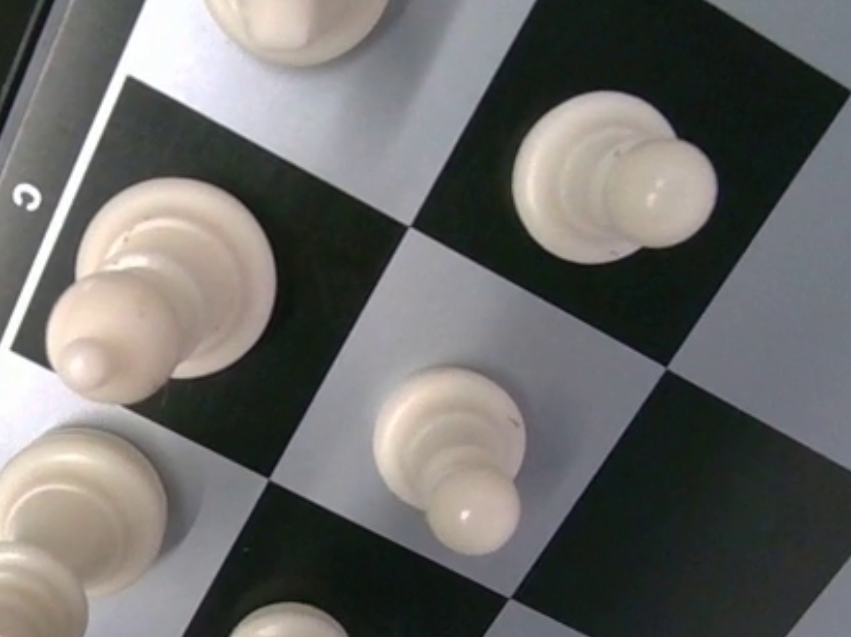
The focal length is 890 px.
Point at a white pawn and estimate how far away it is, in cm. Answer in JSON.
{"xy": [611, 183], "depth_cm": 7.1}
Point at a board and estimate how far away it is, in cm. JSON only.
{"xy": [812, 627], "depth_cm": 10.4}
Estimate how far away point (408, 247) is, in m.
0.091
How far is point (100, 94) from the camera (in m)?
0.087
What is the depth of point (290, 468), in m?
0.099
